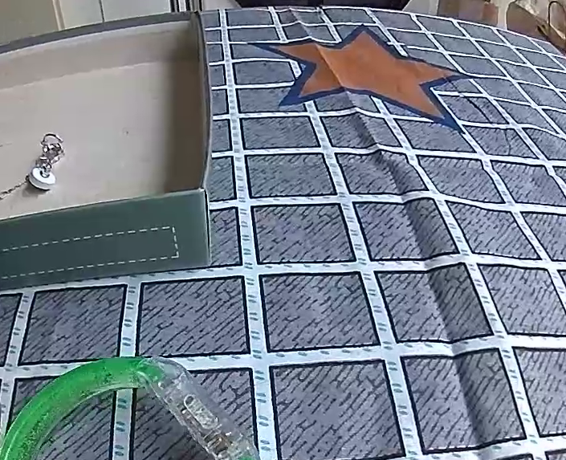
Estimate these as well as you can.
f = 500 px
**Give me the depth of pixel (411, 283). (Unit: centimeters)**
18cm

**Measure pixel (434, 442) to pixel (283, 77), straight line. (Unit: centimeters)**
24cm

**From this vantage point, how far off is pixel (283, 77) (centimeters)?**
31cm

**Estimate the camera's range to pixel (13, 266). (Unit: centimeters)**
17cm

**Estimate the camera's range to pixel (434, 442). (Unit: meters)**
0.13m

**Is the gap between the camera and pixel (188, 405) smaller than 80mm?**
nope

